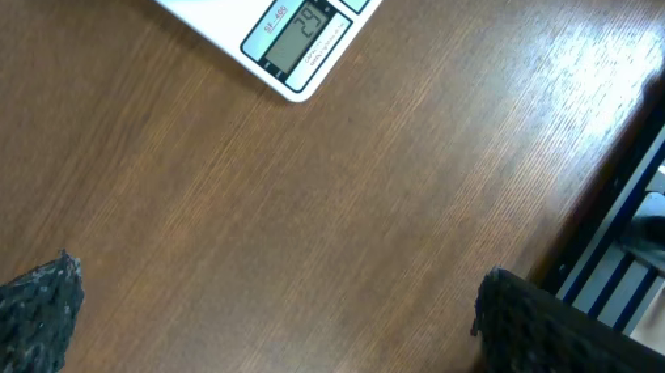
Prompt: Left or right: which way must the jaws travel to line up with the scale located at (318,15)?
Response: right

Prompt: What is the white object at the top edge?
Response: A digital scale.

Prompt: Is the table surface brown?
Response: Yes, it's brown.

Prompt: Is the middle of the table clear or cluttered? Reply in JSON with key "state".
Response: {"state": "clear"}

